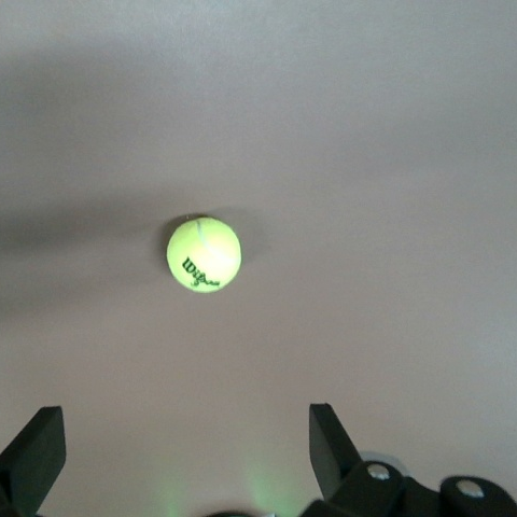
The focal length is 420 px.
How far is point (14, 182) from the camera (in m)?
0.36
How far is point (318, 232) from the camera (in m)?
0.43
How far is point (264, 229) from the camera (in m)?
0.42
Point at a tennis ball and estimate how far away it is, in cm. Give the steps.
Location: (204, 250)
Edge pixels: (193, 219), (216, 290)
Size in the image = sqrt((216 - 193)^2 + (290 - 219)^2) = 75 px
Physical size: about 6.6 cm
Distance from the camera = focal length * physical size / size in the image = 420 * 6.6 / 75 = 37.0 cm
